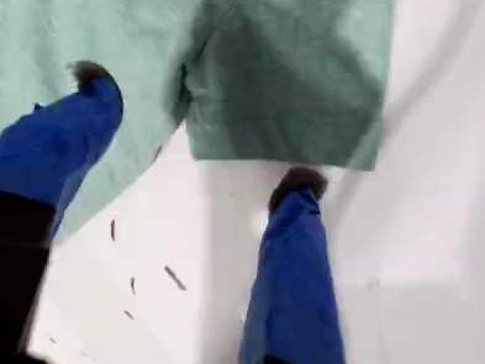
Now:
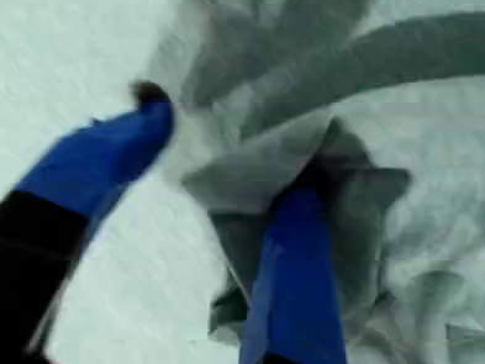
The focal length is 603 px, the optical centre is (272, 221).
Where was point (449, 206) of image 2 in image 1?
out of view
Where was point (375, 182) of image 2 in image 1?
out of view
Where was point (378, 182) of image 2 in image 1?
out of view
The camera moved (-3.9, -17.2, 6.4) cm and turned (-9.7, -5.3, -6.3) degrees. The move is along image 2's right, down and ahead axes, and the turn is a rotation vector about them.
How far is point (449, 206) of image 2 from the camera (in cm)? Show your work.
Same point in image 1: out of view, so can't triangulate
Estimated depth ≈ 14.1 cm
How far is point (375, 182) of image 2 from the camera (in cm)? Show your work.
Same point in image 1: out of view, so can't triangulate
Estimated depth ≈ 14.1 cm
